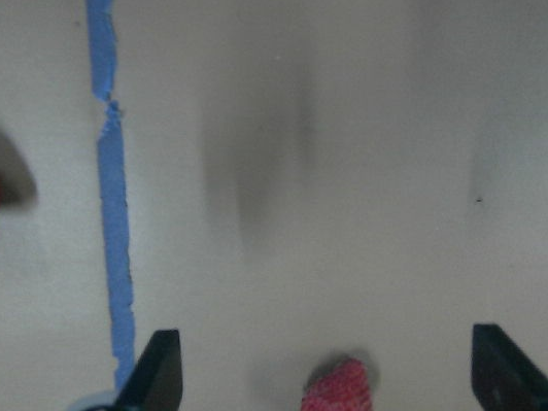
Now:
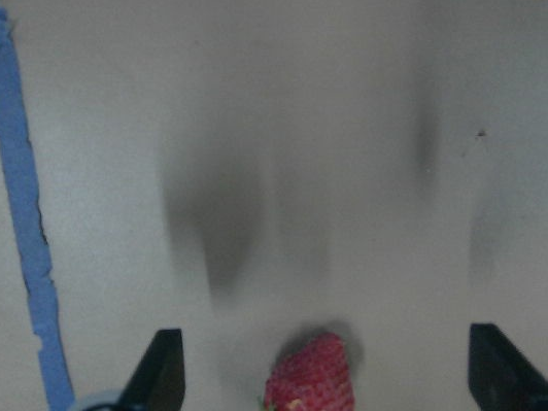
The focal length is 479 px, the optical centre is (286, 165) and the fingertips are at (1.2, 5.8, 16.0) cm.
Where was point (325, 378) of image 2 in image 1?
[352, 396]
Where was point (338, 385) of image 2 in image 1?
[362, 402]
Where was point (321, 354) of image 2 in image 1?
[348, 377]
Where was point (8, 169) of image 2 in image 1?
[107, 223]
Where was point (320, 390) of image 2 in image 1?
[349, 407]
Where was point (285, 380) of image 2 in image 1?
[320, 398]
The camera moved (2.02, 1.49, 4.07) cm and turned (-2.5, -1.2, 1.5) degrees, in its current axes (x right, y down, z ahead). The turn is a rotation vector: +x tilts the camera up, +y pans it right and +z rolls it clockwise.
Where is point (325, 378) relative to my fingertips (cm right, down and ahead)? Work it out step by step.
In image 1: (352, 396)
Lens distortion: small
Corrected for the turn = (352, 396) rotated by (2.5, 1.2, -1.5) degrees = (367, 370)
Parallax in x = 367 - 325 = 42 px
Pixels from centre = 367 - 286 = 81 px
Depth = (focal length * move right - pixels from centre * move ahead) / parallax = (479 * 2.02 - 81 * 4.07) / 42 = (967.58 - 329.67) / 42 = 637.91 / 42 = 15.2 cm
Right of the camera = (x - centre x) * depth / focal length = (325 - 286) * 15.2 / 479 = 1.2 cm
Down from the camera = (y - centre y) * depth / focal length = (378 - 165) * 15.2 / 479 = 6.8 cm
From the fingertips = (right, down, depth) - fingertips = (1.2, 6.8, 15.2) - (1.2, 5.8, 16.0) = (0.0, 1.0, -0.8) cm
Between the fingers? yes
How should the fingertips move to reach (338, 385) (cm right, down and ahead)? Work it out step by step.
In image 1: (362, 402)
Lens distortion: small
Corrected for the turn = (362, 402) rotated by (2.5, 1.2, -1.5) degrees = (376, 375)
Parallax in x = 376 - 338 = 38 px
Pixels from centre = 376 - 286 = 90 px
Depth = (focal length * move right - pixels from centre * move ahead) / parallax = (479 * 2.02 - 90 * 4.07) / 38 = (967.58 - 366.3) / 38 = 601.28 / 38 = 15.8 cm
Right of the camera = (x - centre x) * depth / focal length = (338 - 286) * 15.8 / 479 = 1.7 cm
Down from the camera = (y - centre y) * depth / focal length = (385 - 165) * 15.8 / 479 = 7.3 cm
From the fingertips = (right, down, depth) - fingertips = (1.7, 7.3, 15.8) - (1.2, 5.8, 16.0) = (0.5, 1.5, -0.2) cm
Between the fingers? maybe
